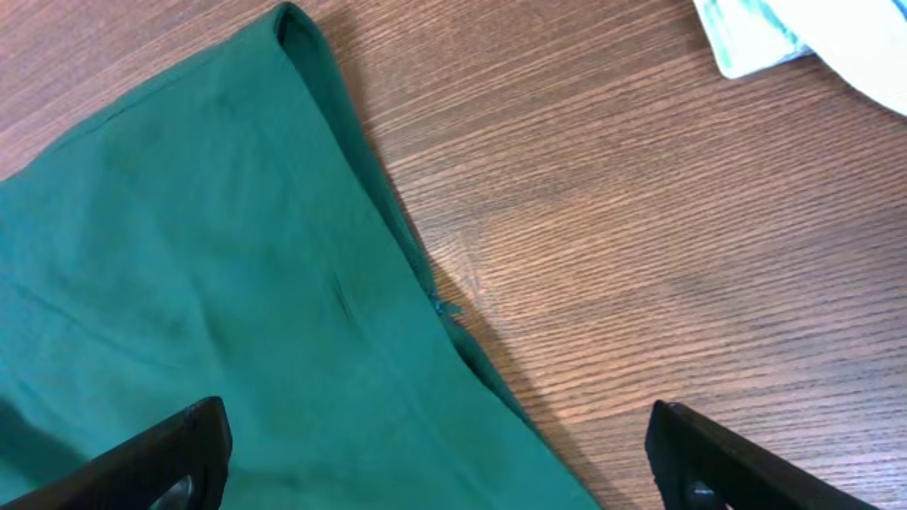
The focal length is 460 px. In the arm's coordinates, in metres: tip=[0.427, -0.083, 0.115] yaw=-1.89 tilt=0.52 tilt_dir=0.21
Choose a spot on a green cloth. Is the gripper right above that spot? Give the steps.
Green cloth: at (216, 269)
Where the gripper would land: (524, 332)
Error right in the image ~ -0.181 m
Error up in the image ~ 0.028 m
Image right, in the arm's axes = (cos(yaw), sin(yaw)) = (cos(-1.89), sin(-1.89)) = (-0.314, -0.949)
Image up, in the arm's axes = (-sin(yaw), cos(yaw)) = (0.949, -0.314)
Move = error right * image right + error up * image up = -0.181 * (-0.314, -0.949) + 0.028 * (0.949, -0.314) = (0.083, 0.163) m
Target = tip + move = (0.427, -0.083) + (0.083, 0.163) = (0.510, 0.080) m
Distance to move = sqrt(0.083**2 + 0.163**2) = 0.183 m
Lined up (within 0.02 m)? 0.183 >= 0.02, so no
